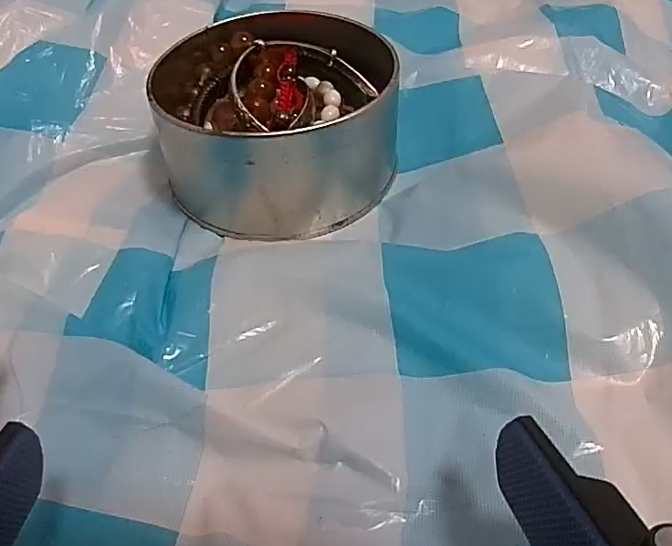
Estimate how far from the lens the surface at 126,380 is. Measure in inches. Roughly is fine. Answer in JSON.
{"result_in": 6}
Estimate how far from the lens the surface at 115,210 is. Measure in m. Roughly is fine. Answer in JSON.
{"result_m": 0.21}
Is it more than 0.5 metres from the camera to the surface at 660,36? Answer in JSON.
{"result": false}
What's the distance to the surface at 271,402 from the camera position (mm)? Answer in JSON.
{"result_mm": 155}
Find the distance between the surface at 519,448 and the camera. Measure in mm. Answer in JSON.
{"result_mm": 103}
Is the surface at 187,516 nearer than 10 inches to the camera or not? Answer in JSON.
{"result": true}
